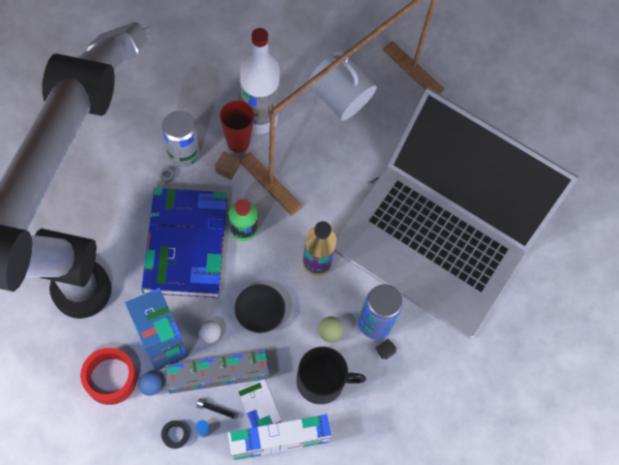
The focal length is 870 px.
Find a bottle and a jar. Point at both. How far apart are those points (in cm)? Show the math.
Bottle: at (260, 81), depth ≈ 164.4 cm
Jar: at (380, 311), depth ≈ 154.1 cm
Offset across the image ≈ 47.6 cm
Depth offset = 164.4 - 154.1 = 10.3 cm
Distance = sqrt(offset across the image^2 + depth offset^2) = sqrt(47.6^2 + 10.3^2) = 48.7 cm
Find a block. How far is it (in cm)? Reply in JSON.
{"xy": [227, 166], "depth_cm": 175.3}
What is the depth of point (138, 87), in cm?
185.0
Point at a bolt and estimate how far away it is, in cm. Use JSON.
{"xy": [214, 408], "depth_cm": 159.3}
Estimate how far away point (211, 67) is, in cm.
187.9
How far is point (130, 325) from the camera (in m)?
1.656
